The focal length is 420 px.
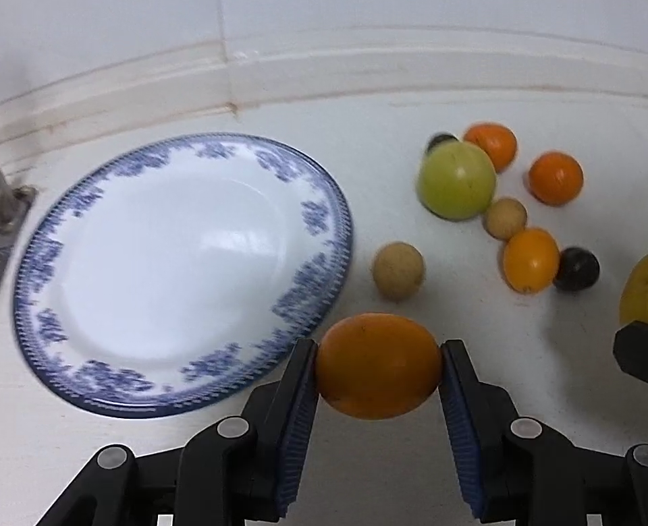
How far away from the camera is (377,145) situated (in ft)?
1.02

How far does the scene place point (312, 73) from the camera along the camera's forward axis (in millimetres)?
349

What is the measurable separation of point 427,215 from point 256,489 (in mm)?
216

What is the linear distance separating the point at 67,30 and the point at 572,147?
46.9cm

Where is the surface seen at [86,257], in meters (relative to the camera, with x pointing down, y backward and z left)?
(-0.002, -0.236, 0.154)

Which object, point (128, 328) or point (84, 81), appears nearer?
point (128, 328)

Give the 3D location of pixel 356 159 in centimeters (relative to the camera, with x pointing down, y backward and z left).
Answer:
(-7.6, -29.9, -2.3)

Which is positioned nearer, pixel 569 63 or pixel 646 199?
pixel 646 199

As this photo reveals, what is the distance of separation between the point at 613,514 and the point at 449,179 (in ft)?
0.66

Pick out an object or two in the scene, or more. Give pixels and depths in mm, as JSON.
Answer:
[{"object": "blue-patterned plate", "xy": [180, 382], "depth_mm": 176}, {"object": "table", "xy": [619, 164], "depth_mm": 298}, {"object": "orange", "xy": [376, 363], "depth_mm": 104}, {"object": "green apple", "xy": [456, 181], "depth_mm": 229}]

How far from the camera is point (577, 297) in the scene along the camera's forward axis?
20.8cm

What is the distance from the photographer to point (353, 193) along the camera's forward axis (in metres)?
0.27

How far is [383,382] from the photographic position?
103mm

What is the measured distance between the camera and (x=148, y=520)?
6.9 centimetres

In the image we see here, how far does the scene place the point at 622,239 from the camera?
238 millimetres

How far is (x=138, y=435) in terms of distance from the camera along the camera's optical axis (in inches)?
6.56

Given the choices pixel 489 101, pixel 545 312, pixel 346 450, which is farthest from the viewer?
pixel 489 101

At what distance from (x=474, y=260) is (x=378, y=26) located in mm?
245
